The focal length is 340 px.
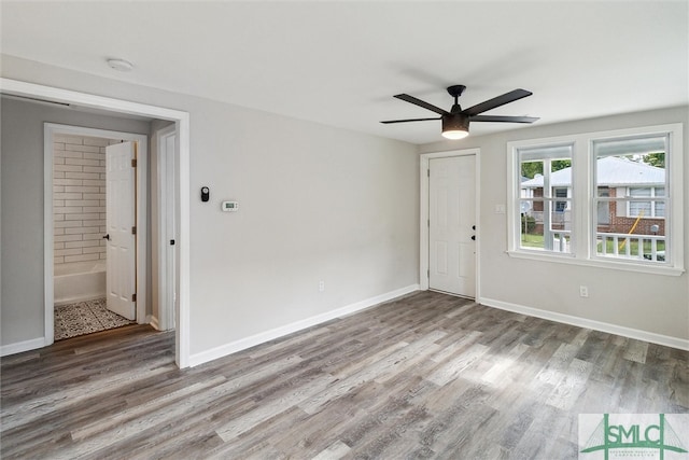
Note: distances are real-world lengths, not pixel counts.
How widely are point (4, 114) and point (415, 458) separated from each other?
4.46 meters

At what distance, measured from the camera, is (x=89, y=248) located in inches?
209

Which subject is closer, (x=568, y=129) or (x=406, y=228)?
(x=568, y=129)

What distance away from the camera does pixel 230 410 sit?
2.37 metres

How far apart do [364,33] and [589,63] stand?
1.63m

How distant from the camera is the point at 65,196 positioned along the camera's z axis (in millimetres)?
5086

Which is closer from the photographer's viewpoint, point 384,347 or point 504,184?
point 384,347

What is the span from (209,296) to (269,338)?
0.84m

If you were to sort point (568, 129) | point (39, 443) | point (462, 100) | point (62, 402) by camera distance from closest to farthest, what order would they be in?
point (39, 443), point (62, 402), point (462, 100), point (568, 129)

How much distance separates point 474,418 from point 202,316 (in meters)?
2.39

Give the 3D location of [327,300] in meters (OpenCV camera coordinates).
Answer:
(-0.21, 0.88, 4.21)

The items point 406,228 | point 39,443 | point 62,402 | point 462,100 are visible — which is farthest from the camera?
point 406,228

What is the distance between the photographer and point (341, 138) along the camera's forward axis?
4.30m

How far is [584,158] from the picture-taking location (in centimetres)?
389

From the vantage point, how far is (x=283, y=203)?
3.71 metres

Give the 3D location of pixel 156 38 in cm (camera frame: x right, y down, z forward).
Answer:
(-111, -113, 199)

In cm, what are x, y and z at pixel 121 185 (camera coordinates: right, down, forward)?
(-277, -55, 417)

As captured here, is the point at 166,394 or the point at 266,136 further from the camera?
the point at 266,136

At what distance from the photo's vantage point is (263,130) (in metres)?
3.49

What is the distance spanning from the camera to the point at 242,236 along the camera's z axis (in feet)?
11.1

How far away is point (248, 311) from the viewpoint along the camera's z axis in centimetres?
344

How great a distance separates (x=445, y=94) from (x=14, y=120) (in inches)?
158

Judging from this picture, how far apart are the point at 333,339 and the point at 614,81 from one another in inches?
133
